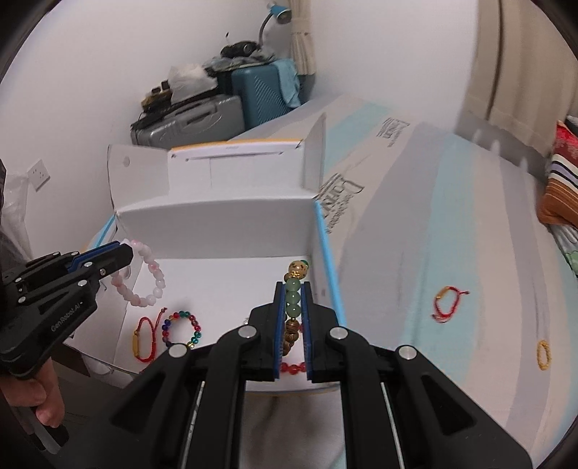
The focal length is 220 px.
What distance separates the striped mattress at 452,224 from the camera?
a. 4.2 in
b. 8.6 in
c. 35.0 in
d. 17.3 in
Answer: d
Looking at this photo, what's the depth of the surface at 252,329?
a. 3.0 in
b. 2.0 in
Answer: a
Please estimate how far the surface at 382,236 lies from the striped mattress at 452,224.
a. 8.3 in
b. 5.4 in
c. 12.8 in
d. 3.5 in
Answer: a
